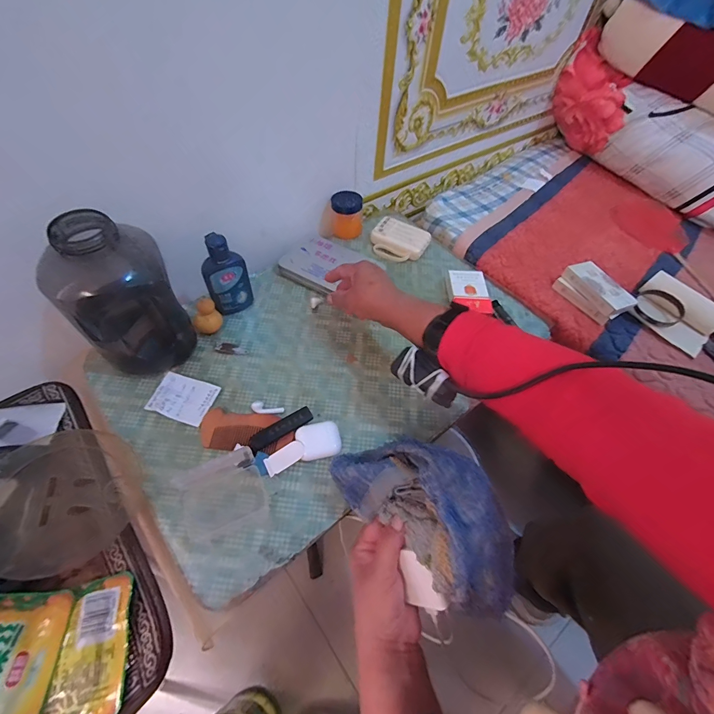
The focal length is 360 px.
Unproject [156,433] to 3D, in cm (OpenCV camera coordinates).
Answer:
(-24.6, 9.4, 45.0)

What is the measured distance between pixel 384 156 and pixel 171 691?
1.053 meters

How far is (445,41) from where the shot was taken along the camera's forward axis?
58.9 cm

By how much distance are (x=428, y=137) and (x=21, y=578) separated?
0.855 meters

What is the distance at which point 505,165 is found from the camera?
0.885 meters

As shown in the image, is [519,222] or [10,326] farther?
[519,222]

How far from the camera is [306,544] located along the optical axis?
0.389 m

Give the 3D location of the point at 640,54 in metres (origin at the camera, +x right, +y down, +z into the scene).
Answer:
(0.581, -0.620, 0.748)

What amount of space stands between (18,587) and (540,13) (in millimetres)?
1111

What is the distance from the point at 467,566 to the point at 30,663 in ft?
1.212

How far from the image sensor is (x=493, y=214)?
749 millimetres

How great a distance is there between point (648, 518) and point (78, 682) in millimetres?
455

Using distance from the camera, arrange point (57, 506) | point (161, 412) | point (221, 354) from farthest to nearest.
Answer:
1. point (221, 354)
2. point (161, 412)
3. point (57, 506)

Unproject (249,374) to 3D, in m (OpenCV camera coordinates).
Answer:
(-0.148, 0.025, 0.504)

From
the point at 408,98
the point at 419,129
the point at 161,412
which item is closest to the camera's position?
the point at 161,412

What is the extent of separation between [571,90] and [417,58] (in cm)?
47.5

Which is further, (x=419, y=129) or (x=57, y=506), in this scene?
(x=419, y=129)

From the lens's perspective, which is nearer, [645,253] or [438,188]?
[645,253]

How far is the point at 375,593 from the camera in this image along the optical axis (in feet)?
1.026

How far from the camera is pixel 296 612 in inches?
29.24

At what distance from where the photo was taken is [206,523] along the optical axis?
39.3 cm

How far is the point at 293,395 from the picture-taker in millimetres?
489

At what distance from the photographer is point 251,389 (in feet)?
1.610
